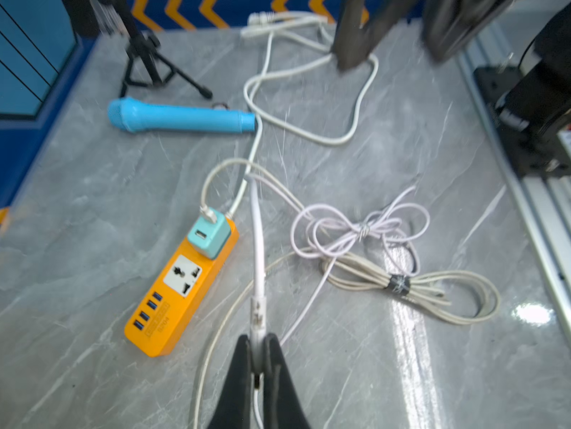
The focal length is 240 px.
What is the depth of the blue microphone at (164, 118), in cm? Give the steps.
True size ≈ 22.9 cm
Endpoints: (108, 112), (254, 130)
Size in pixels = √((254 - 108)² + (130 - 112)²) = 147 px
Depth = focal length × true size / size in pixels = 240 × 22.9 / 147 = 37.4 cm
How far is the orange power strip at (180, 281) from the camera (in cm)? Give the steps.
True size ≈ 5.5 cm
Endpoints: (162, 270), (203, 297)
Size in pixels = √((203 - 162)² + (297 - 270)²) = 49 px
Depth = focal length × true size / size in pixels = 240 × 5.5 / 49 = 26.9 cm
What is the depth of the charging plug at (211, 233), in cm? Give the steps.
True size ≈ 3.9 cm
Endpoints: (194, 223), (225, 242)
Size in pixels = √((225 - 194)² + (242 - 223)²) = 36 px
Depth = focal length × true size / size in pixels = 240 × 3.9 / 36 = 26.0 cm
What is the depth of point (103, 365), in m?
0.270
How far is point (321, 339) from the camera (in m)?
0.265
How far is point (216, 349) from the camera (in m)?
0.268
